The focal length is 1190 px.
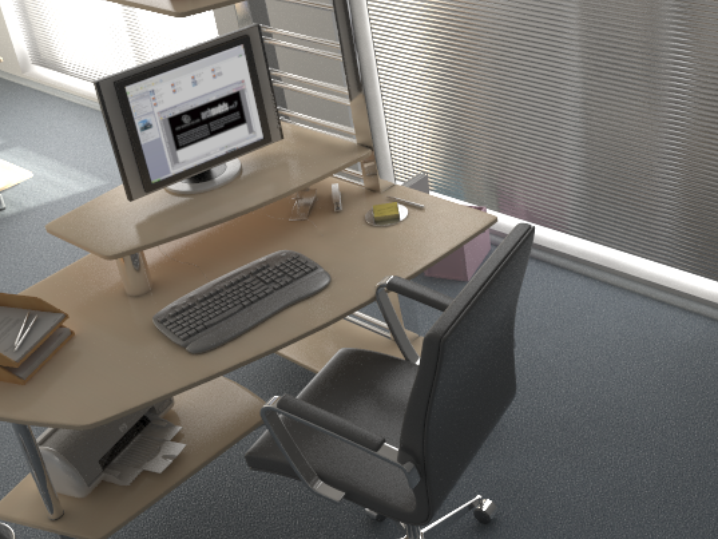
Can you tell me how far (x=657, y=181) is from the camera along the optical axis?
411 centimetres

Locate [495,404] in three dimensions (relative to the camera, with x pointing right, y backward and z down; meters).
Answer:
(0.35, -3.01, 0.34)

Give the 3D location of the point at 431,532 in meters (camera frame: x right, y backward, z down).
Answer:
(0.20, -3.32, 0.74)

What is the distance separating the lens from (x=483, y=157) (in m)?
4.69

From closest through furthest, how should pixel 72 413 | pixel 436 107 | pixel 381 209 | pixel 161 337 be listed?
1. pixel 72 413
2. pixel 161 337
3. pixel 381 209
4. pixel 436 107

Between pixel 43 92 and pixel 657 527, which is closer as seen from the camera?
pixel 657 527

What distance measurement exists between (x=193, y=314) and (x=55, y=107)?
12.5 ft

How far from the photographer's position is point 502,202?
15.6 ft

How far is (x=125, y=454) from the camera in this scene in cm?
354

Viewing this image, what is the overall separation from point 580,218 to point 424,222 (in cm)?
115

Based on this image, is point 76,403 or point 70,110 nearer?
point 76,403

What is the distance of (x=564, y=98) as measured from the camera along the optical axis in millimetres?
4231

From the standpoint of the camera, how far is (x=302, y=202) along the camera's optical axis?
3.72 m

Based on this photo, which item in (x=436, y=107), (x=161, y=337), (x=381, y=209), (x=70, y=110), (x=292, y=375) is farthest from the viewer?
(x=70, y=110)

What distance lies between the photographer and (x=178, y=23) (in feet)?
18.9

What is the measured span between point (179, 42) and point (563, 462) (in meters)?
3.16

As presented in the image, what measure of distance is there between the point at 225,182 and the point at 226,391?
659 millimetres

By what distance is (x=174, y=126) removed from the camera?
345 cm

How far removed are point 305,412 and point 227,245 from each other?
94 cm

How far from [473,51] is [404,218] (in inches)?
45.6

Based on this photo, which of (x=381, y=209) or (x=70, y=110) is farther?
(x=70, y=110)

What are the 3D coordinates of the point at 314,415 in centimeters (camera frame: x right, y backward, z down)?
(-10, -277, 34)

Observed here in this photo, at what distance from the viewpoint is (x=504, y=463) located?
3656 mm
